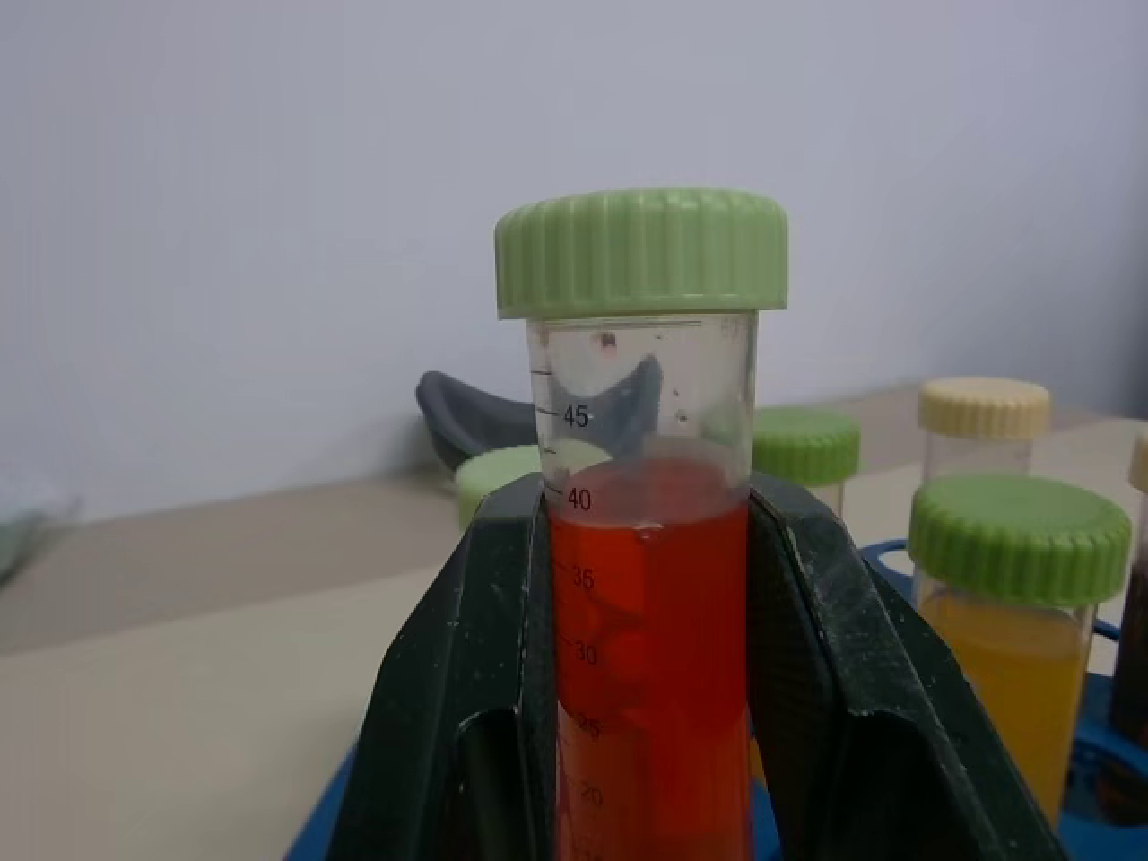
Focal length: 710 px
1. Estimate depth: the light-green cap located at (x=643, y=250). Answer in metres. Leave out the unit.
0.067
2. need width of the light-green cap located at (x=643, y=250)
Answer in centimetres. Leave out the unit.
1.1
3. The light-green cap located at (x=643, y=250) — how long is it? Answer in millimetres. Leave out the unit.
31
